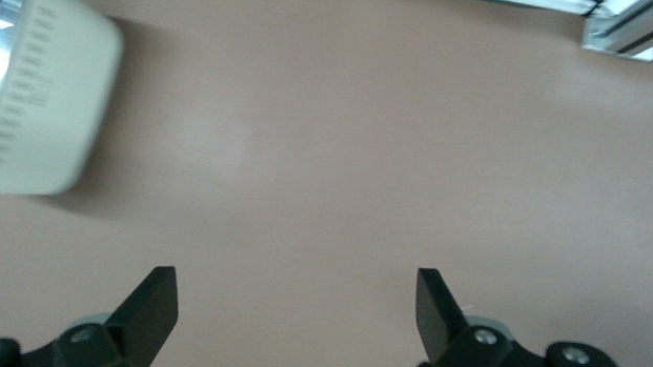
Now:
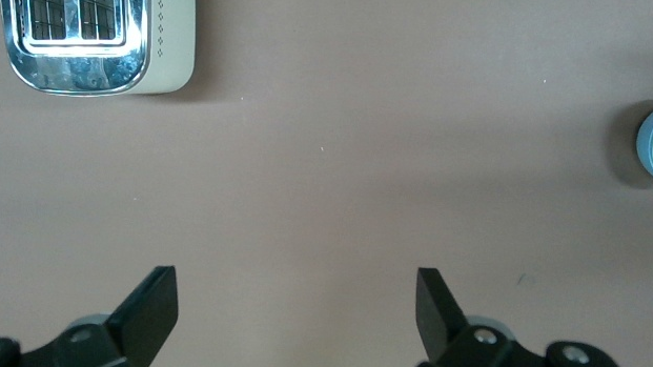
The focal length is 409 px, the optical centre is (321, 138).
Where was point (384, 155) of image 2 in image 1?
[251, 340]
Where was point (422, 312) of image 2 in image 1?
on the gripper
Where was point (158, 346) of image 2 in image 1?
on the gripper
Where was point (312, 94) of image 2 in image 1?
[193, 241]
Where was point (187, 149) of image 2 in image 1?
[43, 262]
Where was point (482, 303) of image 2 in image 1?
out of view
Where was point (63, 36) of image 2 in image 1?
out of view
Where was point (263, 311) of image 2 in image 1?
out of view
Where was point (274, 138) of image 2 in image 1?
[137, 278]
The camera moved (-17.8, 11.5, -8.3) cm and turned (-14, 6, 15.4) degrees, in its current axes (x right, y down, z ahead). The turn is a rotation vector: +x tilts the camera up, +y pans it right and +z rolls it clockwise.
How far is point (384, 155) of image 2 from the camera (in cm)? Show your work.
Same point in image 1: (251, 340)
Lens distortion: small
Without the rotation = (251, 340) rotated by (14, -6, -15.4) degrees = (254, 246)
Disparity in x = 254 - 384 = -130 px
Pixels from centre = 254 - 321 = -67 px
Depth = (focal length * move right - pixels from centre * move ahead) / disparity = (409 * (-17.8) - (-67) * (-8.3)) / (-130) = (-7280.2 - 556.1) / (-130) = -7836.3 / (-130) = 60.3 cm
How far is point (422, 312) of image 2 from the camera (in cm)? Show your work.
Same point in image 1: it moves with the camera, so can't triangulate
Depth by eye: about 13.8 cm
